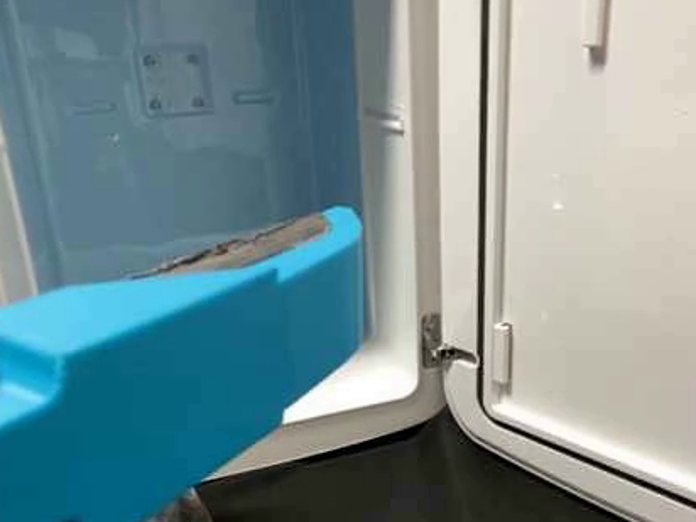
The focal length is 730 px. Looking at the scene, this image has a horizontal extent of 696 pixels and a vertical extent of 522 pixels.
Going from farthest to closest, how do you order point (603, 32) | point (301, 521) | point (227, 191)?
point (227, 191) → point (301, 521) → point (603, 32)

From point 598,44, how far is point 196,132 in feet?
1.126

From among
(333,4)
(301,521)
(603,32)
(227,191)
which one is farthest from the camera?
(227,191)

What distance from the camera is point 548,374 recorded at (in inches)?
15.27

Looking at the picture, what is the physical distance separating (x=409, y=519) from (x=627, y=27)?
0.862 ft

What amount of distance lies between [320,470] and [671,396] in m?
0.202

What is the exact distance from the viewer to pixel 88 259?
58.8 centimetres

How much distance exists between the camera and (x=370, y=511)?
15.53 inches

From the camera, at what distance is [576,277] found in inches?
14.18

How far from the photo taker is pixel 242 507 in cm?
40.7

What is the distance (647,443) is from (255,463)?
21.9cm

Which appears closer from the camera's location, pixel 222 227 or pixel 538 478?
pixel 538 478

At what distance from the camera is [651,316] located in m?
0.336

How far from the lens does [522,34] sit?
1.148 feet

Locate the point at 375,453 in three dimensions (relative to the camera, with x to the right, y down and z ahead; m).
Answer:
(0.017, 0.118, 0.442)

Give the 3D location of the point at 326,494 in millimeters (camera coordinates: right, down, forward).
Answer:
(-12, 132, 411)

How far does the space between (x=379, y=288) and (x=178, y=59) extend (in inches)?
9.12

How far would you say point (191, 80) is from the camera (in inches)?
22.32

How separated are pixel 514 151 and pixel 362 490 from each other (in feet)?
0.673

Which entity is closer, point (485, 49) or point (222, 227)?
point (485, 49)

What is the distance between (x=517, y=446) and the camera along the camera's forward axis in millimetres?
411

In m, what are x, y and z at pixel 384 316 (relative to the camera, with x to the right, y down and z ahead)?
(0.024, 0.037, 0.486)

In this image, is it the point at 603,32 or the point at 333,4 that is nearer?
the point at 603,32
